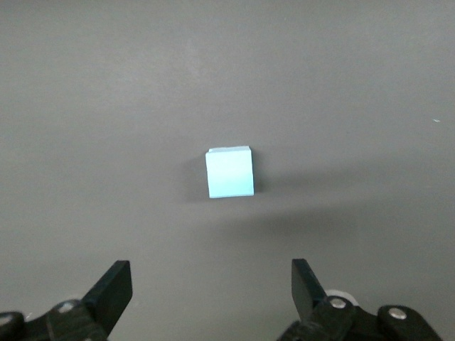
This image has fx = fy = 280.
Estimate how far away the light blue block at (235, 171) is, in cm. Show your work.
Real size ≈ 5.7 cm
Edges: (208, 173), (252, 170)
Size in the image = √((252 − 208)² + (173 − 170)²) = 44 px
Distance = focal length × real size / size in the image = 280 × 5.7 / 44 = 36.3 cm
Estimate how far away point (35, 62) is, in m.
0.392
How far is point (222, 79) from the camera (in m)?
0.395
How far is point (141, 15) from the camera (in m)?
0.380
